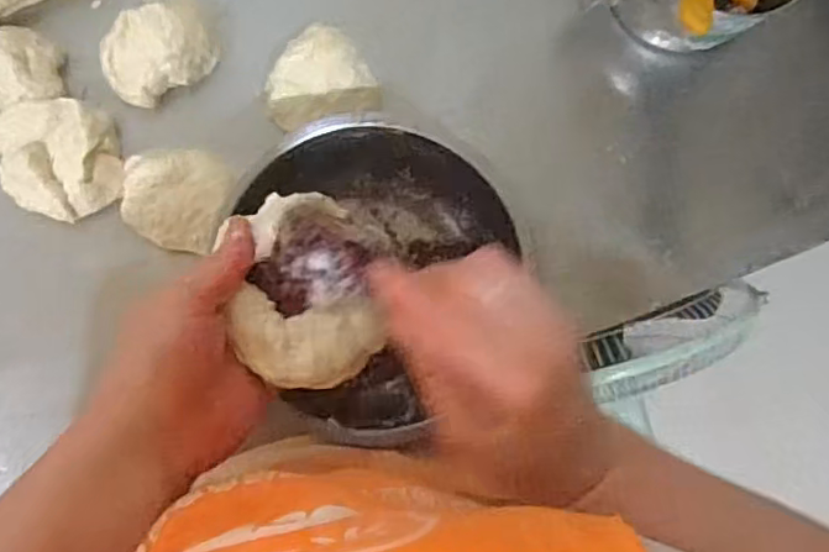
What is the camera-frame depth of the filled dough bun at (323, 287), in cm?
40.2
